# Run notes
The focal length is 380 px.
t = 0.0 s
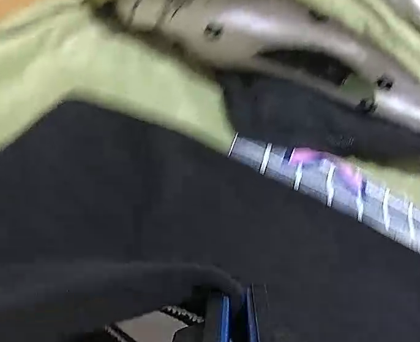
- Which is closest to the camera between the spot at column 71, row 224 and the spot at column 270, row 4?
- The spot at column 71, row 224
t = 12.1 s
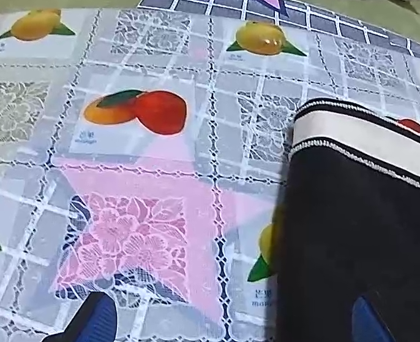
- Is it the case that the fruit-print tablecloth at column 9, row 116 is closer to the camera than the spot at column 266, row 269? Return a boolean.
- False
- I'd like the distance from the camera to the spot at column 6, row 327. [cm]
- About 17.5 cm
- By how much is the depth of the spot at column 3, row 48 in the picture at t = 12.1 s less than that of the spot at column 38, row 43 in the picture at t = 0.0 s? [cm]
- 11.8 cm
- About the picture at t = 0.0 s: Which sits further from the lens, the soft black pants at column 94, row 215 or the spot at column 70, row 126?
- The spot at column 70, row 126
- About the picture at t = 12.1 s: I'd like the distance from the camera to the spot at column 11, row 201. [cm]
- About 22.9 cm
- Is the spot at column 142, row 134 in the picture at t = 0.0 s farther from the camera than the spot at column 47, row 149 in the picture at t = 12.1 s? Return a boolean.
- True
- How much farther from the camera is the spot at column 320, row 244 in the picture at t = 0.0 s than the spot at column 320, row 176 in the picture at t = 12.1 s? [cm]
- 8.0 cm
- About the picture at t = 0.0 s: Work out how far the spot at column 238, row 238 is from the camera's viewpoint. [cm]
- About 29.0 cm
